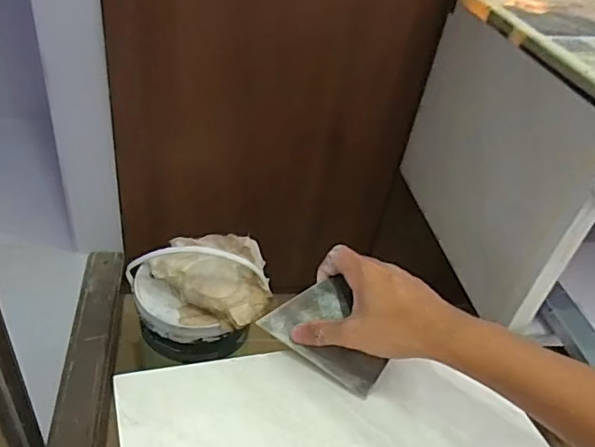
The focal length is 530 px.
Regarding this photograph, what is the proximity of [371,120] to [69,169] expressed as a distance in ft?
1.558

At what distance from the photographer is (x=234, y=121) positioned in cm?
81.0

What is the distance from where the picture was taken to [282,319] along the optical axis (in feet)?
1.621

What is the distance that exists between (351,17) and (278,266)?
41.2cm

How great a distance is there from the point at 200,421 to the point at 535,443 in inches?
10.85

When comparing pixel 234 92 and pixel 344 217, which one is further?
pixel 344 217

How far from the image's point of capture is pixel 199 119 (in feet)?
2.622

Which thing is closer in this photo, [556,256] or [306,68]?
[556,256]

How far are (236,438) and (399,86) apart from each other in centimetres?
57.4

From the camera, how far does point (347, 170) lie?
2.959 ft

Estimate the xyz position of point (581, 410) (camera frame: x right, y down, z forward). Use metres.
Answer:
(0.171, 0.116, 0.349)

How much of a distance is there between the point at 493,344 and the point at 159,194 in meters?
0.610

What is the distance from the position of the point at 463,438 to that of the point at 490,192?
0.947 ft

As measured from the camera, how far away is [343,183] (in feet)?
3.001

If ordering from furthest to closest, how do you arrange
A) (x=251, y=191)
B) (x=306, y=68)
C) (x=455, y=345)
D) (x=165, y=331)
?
1. (x=251, y=191)
2. (x=306, y=68)
3. (x=165, y=331)
4. (x=455, y=345)

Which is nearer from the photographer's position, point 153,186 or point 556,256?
point 556,256

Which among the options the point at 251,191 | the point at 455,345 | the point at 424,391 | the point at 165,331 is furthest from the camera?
the point at 251,191

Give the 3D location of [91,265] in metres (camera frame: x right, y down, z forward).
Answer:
(-0.364, 0.074, 0.890)

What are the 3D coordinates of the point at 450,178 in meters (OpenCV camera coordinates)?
(0.190, -0.055, 0.730)

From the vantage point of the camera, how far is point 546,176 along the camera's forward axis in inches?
21.54

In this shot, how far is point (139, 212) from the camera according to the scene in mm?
868

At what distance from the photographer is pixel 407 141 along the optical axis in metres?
0.861

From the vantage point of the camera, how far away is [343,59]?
2.548ft
